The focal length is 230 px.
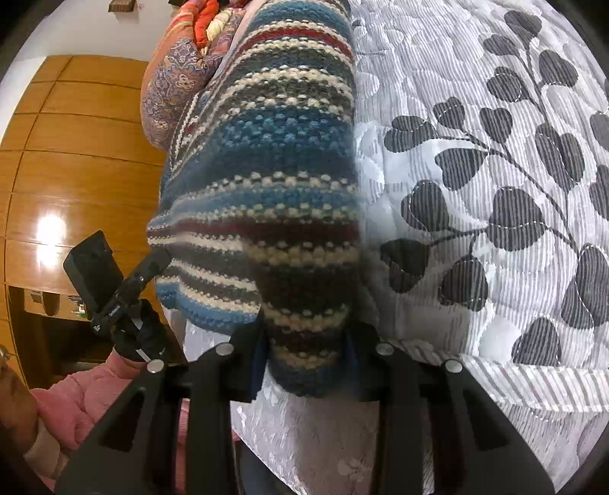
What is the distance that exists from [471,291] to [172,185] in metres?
0.235

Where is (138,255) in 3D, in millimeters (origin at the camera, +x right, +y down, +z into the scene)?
(-1442, 52, 1648)

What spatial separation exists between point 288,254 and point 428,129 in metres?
0.082

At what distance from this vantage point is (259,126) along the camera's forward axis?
0.301 ft

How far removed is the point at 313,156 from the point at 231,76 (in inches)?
3.14

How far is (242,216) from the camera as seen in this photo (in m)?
0.104

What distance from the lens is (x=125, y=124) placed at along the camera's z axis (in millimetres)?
1428

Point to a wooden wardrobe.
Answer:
[69,152]

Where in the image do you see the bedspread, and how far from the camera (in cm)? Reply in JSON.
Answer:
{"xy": [476, 152], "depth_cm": 6.6}

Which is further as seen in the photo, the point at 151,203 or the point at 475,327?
the point at 151,203

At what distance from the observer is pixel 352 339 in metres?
0.089

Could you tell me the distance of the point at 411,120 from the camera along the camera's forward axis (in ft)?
0.284

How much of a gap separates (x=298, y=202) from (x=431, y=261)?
0.056 meters

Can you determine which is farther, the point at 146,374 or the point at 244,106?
the point at 244,106

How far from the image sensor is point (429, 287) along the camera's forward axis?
0.078 m

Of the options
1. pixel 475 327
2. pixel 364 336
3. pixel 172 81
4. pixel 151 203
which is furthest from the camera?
pixel 151 203

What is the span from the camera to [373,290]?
0.098 m

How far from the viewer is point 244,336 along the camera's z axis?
0.287 feet

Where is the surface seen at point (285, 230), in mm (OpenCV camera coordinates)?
(-8, -8, 95)
